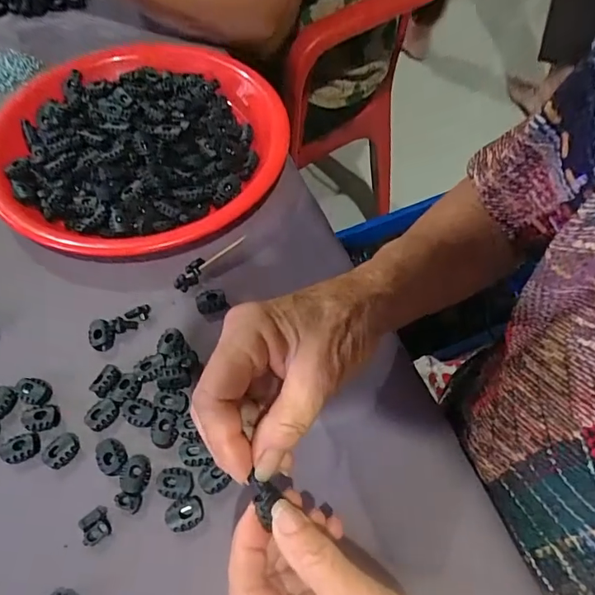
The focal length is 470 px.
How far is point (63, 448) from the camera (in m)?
0.293
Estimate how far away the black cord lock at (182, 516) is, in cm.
27.6
